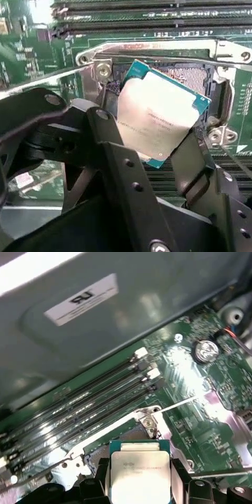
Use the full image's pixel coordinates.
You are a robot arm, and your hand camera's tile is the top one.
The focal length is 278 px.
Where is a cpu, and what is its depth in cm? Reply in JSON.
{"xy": [159, 111], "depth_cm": 14.7}
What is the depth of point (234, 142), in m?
0.192
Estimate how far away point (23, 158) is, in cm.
10.1
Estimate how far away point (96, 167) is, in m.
0.090
